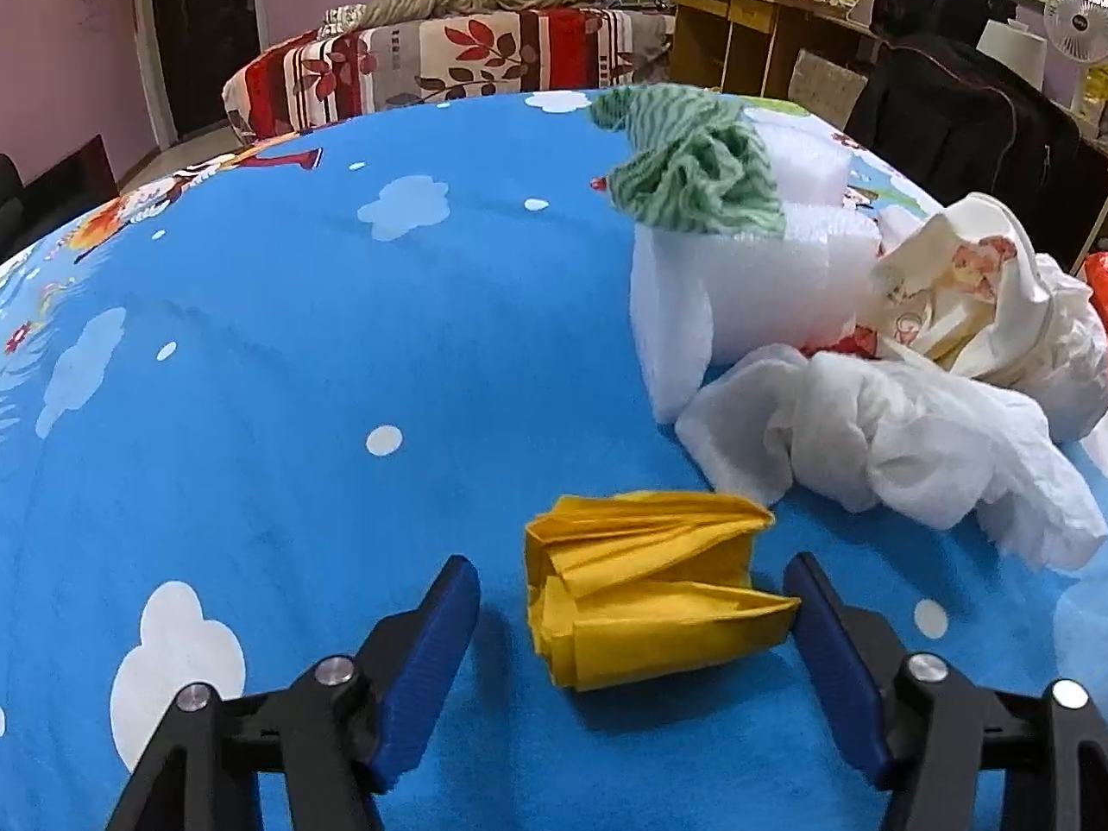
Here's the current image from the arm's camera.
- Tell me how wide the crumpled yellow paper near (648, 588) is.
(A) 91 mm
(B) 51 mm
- B
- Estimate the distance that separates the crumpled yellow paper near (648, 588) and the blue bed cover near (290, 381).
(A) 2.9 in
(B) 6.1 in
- B
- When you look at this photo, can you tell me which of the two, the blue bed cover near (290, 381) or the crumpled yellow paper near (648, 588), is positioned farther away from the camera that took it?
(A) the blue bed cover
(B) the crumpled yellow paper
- A
